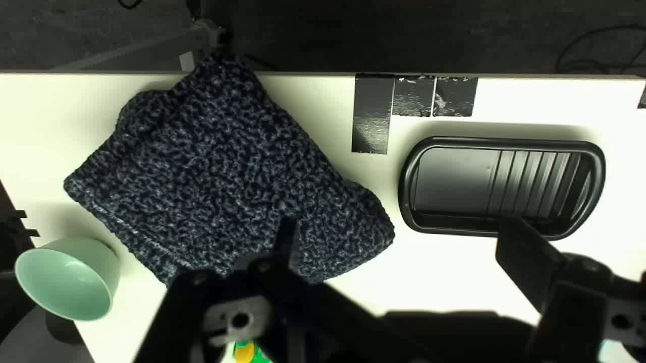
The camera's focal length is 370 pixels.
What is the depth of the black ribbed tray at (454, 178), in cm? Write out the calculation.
True size ~ 26.0 cm
Edge pixels: (399, 183), (601, 192)
Size in pixels = sqrt((601 - 399)**2 + (192 - 183)**2) = 202 px
Depth = focal length * true size / size in pixels = 370 * 26.0 / 202 = 47.6 cm
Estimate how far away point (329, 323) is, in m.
0.08
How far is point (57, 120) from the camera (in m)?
0.57
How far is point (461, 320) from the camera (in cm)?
9.4
